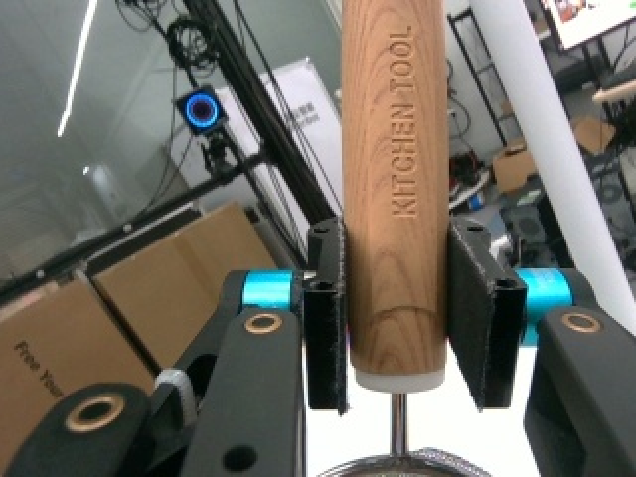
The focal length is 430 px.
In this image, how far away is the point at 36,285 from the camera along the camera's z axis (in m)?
1.20

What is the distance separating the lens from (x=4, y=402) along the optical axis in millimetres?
1702

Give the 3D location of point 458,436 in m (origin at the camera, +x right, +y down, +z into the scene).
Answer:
(0.137, 0.194, 0.412)

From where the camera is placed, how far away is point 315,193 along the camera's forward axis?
1.62m

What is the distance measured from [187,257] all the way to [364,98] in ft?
6.90

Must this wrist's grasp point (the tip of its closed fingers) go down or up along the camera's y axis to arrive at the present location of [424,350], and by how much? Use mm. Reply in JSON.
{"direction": "down", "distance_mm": 18}

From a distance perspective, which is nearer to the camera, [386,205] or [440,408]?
[386,205]

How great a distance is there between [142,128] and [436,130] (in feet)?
9.86

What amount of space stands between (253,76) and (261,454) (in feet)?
5.39

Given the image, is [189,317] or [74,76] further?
[74,76]

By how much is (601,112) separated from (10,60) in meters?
3.39

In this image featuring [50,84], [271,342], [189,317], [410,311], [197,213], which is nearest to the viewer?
[271,342]

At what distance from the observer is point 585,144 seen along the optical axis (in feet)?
7.62

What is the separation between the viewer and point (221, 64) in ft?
5.05

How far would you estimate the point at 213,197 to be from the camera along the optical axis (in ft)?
7.73

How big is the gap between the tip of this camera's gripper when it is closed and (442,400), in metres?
0.42

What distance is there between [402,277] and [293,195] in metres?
1.60

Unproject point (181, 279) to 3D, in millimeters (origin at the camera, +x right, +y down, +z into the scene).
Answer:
(-631, 190, 2069)

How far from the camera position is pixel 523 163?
2480 mm

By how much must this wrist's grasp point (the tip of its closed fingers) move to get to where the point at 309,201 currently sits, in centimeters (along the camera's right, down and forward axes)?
(-4.7, -14.4, 151.5)

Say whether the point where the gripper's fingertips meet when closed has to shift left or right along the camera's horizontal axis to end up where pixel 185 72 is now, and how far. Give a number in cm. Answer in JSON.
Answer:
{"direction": "left", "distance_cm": 45.7}

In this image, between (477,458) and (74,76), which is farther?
(74,76)

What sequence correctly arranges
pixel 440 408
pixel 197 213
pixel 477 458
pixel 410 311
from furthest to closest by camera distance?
pixel 197 213
pixel 440 408
pixel 477 458
pixel 410 311

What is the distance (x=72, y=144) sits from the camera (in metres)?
2.64

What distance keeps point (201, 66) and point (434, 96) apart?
1.53 meters

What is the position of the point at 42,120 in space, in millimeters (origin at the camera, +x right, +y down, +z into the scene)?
(-1568, -677, 2574)

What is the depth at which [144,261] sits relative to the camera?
2.01m
